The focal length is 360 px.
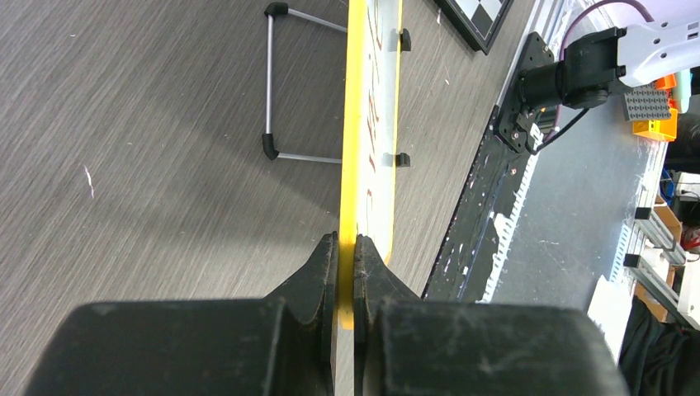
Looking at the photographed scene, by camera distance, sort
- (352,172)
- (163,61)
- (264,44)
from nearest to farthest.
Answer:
1. (352,172)
2. (163,61)
3. (264,44)

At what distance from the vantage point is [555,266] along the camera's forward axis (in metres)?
0.623

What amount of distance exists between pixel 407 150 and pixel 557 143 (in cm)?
34.4

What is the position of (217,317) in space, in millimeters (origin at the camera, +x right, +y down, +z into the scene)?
(-12, 11, 33)

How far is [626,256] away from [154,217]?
0.909 m

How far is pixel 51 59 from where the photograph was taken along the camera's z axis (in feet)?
0.873

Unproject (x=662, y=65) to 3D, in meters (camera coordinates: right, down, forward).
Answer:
(0.354, -0.153, 0.399)

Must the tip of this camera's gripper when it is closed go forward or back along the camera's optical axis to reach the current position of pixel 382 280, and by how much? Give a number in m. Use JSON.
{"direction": "back", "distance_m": 0.055}

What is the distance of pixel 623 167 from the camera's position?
76.1 centimetres

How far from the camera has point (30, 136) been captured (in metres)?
0.260

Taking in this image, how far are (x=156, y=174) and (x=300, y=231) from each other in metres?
0.144

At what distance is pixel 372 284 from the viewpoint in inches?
3.59

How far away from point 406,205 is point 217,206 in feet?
0.742

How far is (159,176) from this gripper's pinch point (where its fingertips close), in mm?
226

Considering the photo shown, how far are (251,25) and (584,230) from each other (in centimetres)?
67.7

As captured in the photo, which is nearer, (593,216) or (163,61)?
(163,61)

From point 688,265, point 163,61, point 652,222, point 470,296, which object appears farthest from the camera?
point 688,265

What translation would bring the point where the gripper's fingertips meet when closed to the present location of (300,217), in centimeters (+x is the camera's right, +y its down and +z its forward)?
(-4.8, 0.0, 22.3)

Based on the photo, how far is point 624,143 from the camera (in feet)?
2.503

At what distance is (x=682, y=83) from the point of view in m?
0.763

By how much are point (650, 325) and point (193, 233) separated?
3.980 ft

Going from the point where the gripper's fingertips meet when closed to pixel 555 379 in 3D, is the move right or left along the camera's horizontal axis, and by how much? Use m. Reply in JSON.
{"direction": "right", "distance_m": 0.020}

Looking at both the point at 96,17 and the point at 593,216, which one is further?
the point at 593,216

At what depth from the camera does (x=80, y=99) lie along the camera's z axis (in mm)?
275

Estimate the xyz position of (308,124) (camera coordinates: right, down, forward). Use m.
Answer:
(-0.044, -0.079, 0.376)

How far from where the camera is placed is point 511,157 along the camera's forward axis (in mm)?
554

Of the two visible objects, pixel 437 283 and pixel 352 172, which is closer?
pixel 352 172
